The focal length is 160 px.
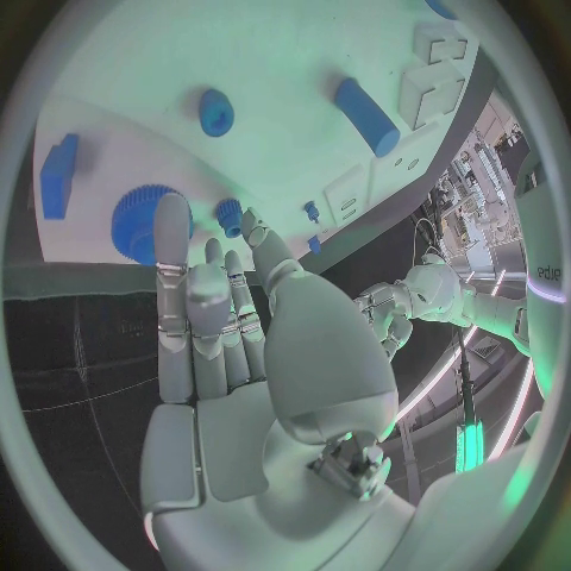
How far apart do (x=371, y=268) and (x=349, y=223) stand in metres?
0.519

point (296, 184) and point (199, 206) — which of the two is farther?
point (296, 184)

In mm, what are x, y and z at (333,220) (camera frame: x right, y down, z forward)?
(92, -88, 257)

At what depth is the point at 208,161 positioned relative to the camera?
8.1cm

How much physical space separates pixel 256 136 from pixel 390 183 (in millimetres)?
243

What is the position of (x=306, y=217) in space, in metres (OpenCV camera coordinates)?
(0.035, -0.073, 0.205)

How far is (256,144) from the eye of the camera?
85 millimetres

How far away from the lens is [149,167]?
0.063 m

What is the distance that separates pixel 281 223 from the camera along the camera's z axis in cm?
19.2

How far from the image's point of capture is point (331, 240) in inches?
13.99

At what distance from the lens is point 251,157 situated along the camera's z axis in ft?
0.306

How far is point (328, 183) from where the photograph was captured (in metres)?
0.157

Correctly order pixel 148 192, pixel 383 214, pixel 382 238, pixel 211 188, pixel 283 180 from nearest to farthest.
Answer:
pixel 148 192, pixel 211 188, pixel 283 180, pixel 383 214, pixel 382 238

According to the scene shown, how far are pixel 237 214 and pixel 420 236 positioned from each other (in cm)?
89.2

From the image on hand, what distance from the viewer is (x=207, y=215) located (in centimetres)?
12.2

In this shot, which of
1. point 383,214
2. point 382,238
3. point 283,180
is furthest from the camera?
point 382,238

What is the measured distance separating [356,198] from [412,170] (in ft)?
0.403

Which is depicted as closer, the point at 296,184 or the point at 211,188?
the point at 211,188

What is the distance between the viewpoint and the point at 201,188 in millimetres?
96

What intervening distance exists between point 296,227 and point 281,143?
0.131 meters

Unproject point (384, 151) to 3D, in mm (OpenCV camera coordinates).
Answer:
(55, -56, 62)

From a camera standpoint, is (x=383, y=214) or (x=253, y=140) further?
(x=383, y=214)

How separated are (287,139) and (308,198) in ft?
0.264
